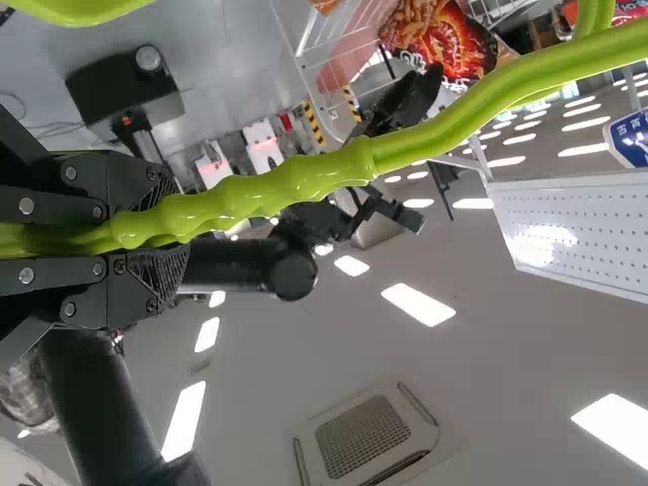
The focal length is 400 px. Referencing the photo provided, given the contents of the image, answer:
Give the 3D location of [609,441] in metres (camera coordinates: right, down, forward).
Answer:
(1.252, 0.890, 1.726)

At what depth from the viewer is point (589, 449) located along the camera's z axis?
5.680 feet

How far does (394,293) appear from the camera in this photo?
3.84m

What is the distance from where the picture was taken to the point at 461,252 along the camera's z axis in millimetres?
4006

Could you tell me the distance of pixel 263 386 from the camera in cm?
327.8

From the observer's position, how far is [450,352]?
2714 mm

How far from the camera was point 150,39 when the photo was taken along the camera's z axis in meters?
2.33

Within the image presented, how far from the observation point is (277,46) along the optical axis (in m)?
3.25

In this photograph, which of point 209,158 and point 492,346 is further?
point 209,158

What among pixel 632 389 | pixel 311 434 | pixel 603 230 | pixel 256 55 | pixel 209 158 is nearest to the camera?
pixel 603 230

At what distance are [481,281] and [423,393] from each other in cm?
128.8

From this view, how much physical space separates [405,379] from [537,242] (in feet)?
7.18

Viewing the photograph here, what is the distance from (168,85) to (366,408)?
7.568 ft

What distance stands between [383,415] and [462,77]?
7.253ft

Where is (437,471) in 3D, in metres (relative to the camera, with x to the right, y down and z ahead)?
(0.561, 1.139, 1.932)

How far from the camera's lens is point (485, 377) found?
237.8 cm

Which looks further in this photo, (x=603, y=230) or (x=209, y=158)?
(x=209, y=158)
